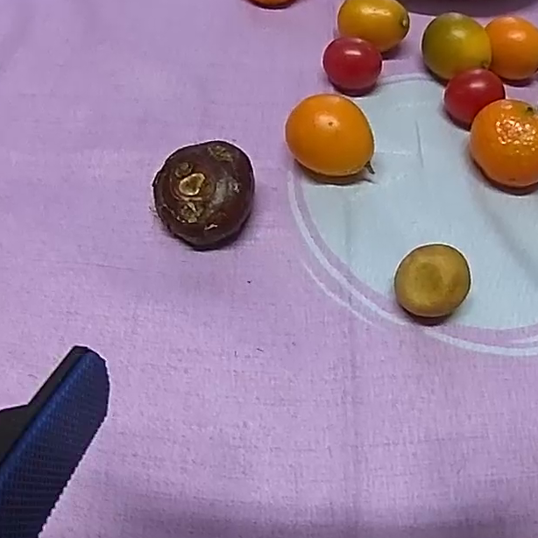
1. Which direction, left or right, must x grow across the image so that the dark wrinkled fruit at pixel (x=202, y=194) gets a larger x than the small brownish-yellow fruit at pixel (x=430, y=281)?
Left
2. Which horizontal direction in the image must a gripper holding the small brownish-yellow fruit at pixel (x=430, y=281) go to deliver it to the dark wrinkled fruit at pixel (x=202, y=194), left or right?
Left
